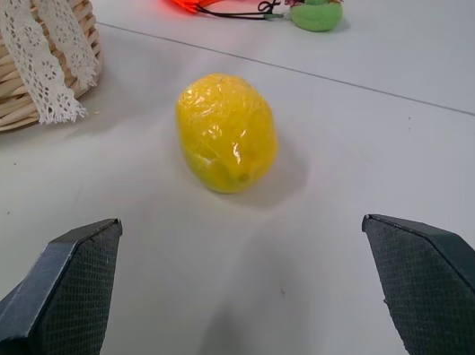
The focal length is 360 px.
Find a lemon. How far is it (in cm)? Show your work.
Pixel: (227, 132)
Edge pixels: (181, 144), (274, 121)
Span in pixels = √((274 - 181)² + (144 - 121)²) = 96 px
Physical span ≈ 5.0 cm
Distance from the camera = focal length · physical span / span in pixels = 360 · 5.0 / 96 = 18.8 cm
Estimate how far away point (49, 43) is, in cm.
21.4
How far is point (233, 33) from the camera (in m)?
0.358
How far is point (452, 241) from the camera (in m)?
0.073
